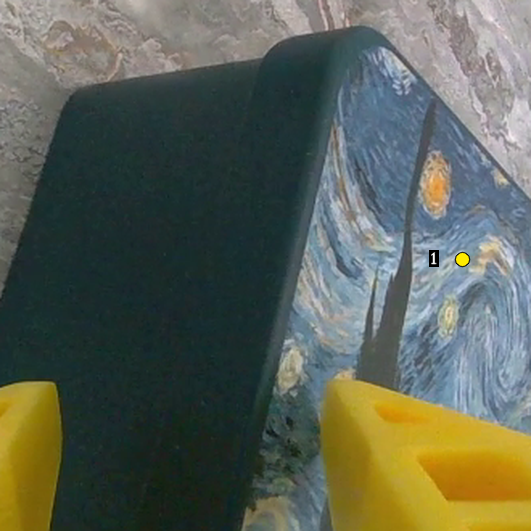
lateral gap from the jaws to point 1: Right by 6cm.
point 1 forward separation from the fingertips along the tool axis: 4cm.
